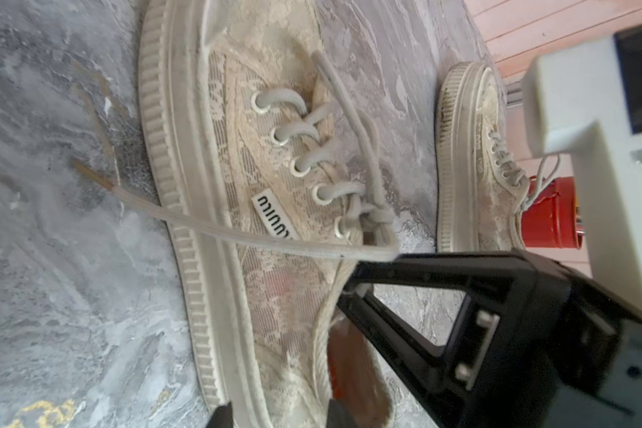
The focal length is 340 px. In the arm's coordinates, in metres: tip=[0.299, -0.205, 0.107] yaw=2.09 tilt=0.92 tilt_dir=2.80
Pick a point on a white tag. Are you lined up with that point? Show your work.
White tag: at (267, 206)
Where the gripper would land if lowered straight down: (146, 351)
Error right in the image ≈ 0.029 m
Error up in the image ≈ 0.062 m
Image right, in the arm's axes = (cos(yaw), sin(yaw)) = (cos(2.09), sin(2.09)) = (-0.496, 0.868)
Image up, in the arm's axes = (-sin(yaw), cos(yaw)) = (-0.868, -0.496)
Move = error right × image right + error up × image up = 0.029 × (-0.496, 0.868) + 0.062 × (-0.868, -0.496) = (-0.068, -0.006) m
New position = tip + move = (0.299, -0.205) + (-0.068, -0.006) = (0.231, -0.211) m
Distance to move = √((-0.068)² + (-0.006)²) = 0.068 m
Lined up (within 0.02 m)? 0.068 ≥ 0.02, so no
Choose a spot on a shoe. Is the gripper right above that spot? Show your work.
Shoe: at (485, 195)
Where the gripper would land if lowered straight down: (146, 351)
Error right in the image ≈ 0.344 m
Error up in the image ≈ 0.097 m
Image right, in the arm's axes = (cos(yaw), sin(yaw)) = (cos(2.09), sin(2.09)) = (-0.496, 0.868)
Image up, in the arm's axes = (-sin(yaw), cos(yaw)) = (-0.868, -0.496)
Move = error right × image right + error up × image up = 0.344 × (-0.496, 0.868) + 0.097 × (-0.868, -0.496) = (-0.255, 0.250) m
New position = tip + move = (0.299, -0.205) + (-0.255, 0.250) = (0.044, 0.045) m
Distance to move = √((-0.255)² + 0.250²) = 0.357 m
Lined up (within 0.02 m)? 0.357 ≥ 0.02, so no
